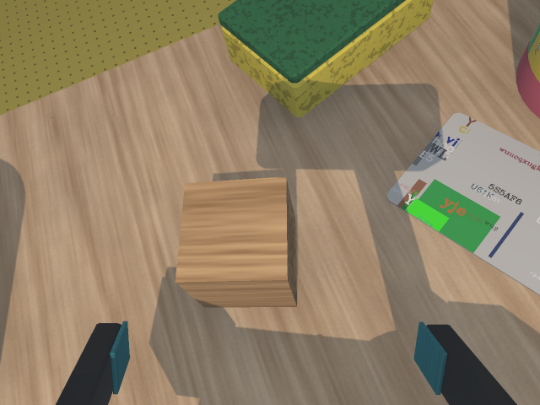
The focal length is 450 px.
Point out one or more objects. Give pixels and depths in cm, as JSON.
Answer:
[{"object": "cube", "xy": [238, 244], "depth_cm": 15.5}, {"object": "sponge", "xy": [314, 42], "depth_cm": 19.8}, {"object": "card", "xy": [507, 209], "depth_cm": 18.6}]

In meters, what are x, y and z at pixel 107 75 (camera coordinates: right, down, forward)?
(-0.092, -0.072, 0.251)

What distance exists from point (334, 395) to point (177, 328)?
0.066 m

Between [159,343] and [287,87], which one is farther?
[287,87]

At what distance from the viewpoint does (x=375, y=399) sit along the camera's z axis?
16.3cm

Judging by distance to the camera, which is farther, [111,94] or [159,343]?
[111,94]

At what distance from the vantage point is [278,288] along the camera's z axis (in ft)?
0.512

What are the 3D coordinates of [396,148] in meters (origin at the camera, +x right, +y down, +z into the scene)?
(0.056, -0.024, 0.206)

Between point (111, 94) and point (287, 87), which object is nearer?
point (287, 87)

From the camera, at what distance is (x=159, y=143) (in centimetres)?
22.6

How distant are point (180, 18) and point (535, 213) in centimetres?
123.6

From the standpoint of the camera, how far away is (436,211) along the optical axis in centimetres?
19.0

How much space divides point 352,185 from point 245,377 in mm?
92

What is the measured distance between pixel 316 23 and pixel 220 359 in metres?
0.149

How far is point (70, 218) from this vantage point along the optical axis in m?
0.213

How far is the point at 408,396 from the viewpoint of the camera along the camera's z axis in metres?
0.163

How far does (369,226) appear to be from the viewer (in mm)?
192

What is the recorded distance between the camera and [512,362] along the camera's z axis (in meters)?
0.164
